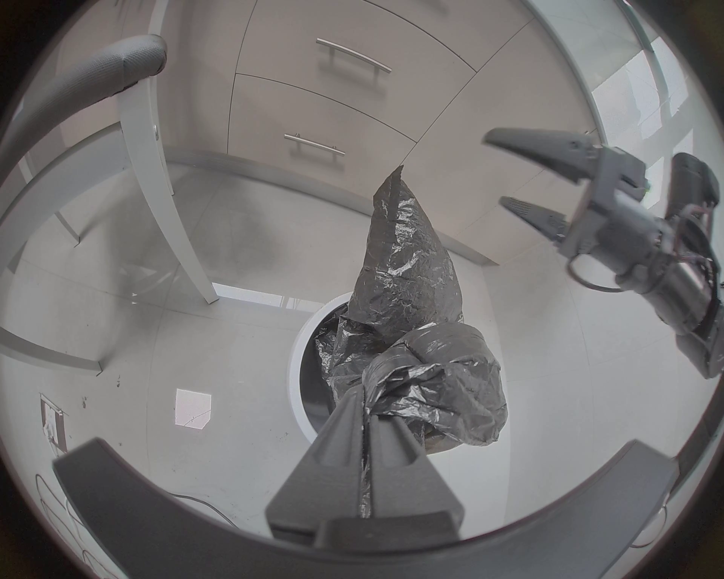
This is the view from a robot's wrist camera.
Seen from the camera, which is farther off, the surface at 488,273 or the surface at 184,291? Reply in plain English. My answer is the surface at 488,273.
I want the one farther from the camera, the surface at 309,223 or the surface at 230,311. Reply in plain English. It's the surface at 309,223.
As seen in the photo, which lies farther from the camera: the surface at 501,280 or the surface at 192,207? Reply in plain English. The more distant is the surface at 501,280.
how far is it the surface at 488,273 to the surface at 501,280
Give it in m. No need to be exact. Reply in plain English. Best guess: 0.09 metres.
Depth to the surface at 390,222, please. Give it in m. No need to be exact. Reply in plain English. That's 0.17 metres.
